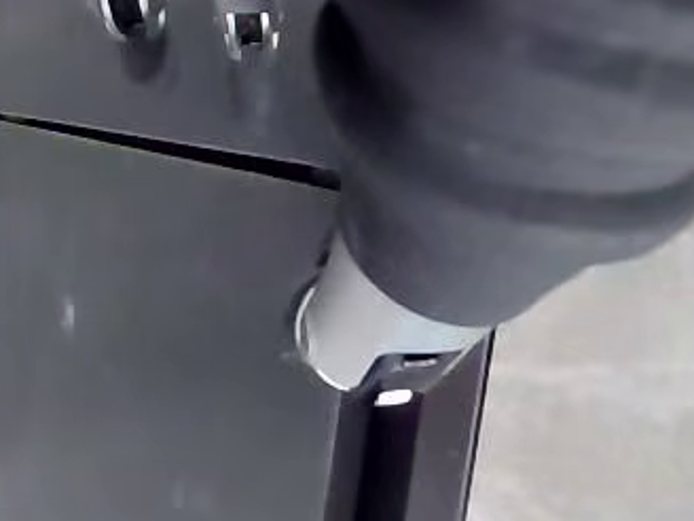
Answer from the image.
Which is farther from the spot the photo was taken from, pixel (665,96) or pixel (392,342)?
Answer:
pixel (392,342)
Find the depth of pixel (379,162). In centimeters, please. Digits only.
Answer:
7.7
Quick one: depth of pixel (671,142)? In centimeters, please. Digits only.
Answer:
6.7
Which one is closer up, pixel (521,153) or pixel (360,337)?
Answer:
pixel (521,153)
Please estimate how far pixel (379,162) lies from pixel (360,337). In centimeters, please. Digits only.
Answer:
4.0
What's the z-distance of pixel (413,151) from the camera? In centimeters, please. Digits only.
Answer:
7.3
how far is it pixel (521,153) to pixel (665,96)
In centimeters, please. Digits only.
Answer:
1.5
